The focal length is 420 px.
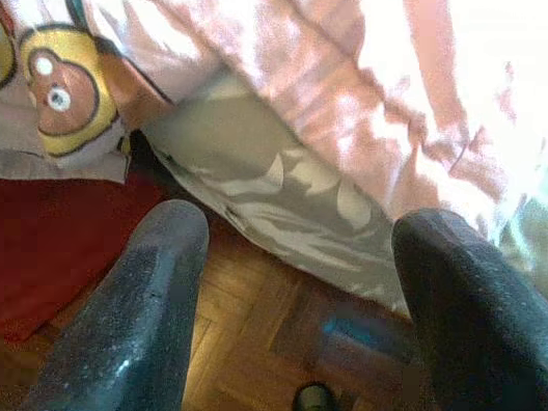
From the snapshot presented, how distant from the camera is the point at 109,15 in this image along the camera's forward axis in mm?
234

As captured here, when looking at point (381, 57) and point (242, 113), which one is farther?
point (242, 113)

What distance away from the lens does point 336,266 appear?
0.40 meters

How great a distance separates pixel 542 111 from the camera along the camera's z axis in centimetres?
23.7

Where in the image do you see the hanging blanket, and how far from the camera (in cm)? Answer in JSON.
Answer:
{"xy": [280, 47], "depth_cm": 25.0}

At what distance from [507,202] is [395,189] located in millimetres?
62

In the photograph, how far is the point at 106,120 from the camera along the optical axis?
256 mm

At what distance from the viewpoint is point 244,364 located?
65.3 centimetres

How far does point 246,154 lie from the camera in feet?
0.97

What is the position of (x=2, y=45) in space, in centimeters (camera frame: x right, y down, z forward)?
(-16.9, -10.0, 25.7)

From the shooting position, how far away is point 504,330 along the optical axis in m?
0.06

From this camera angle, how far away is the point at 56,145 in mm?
255

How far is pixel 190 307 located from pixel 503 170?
0.21m

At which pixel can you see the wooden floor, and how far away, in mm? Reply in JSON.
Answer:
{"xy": [250, 317], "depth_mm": 668}

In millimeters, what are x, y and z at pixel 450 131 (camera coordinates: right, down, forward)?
(101, -42, 238)

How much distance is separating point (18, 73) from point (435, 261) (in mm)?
280

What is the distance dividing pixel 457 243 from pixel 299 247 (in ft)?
1.02

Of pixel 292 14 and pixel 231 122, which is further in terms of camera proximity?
pixel 231 122

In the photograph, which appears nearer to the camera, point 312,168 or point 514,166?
point 514,166
